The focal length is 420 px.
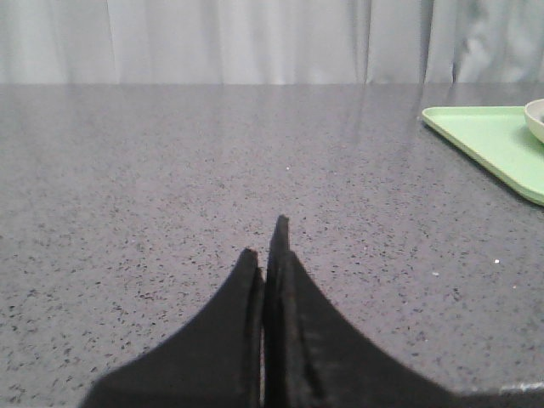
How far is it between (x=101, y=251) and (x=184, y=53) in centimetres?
52.2

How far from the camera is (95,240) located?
278 millimetres

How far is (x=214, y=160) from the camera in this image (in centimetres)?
40.9

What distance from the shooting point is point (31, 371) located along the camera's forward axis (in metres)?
0.183

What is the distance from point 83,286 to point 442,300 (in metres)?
0.199

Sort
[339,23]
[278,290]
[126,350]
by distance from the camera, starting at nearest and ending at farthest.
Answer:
[278,290]
[126,350]
[339,23]

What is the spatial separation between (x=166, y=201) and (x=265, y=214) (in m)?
0.081

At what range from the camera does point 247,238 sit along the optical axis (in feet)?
0.922

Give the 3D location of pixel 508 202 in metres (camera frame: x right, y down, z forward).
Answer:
(0.186, 0.014, 0.332)

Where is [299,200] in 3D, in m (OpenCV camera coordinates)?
(0.022, 0.012, 0.333)

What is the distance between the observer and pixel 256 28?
0.705 m

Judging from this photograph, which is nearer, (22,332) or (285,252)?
(285,252)

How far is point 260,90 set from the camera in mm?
702

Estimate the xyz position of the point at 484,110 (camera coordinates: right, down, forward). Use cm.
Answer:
(27.4, -9.7, 54.3)

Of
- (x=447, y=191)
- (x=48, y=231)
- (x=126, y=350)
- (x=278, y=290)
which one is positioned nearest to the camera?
(x=278, y=290)

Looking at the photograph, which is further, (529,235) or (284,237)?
(529,235)

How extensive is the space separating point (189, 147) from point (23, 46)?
0.449 meters

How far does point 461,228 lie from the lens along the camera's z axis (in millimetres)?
296

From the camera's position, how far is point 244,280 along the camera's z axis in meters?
0.101

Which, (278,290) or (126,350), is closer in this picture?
(278,290)

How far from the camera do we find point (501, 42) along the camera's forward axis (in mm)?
743

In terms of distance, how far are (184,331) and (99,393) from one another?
0.022 meters

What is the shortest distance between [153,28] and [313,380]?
721mm
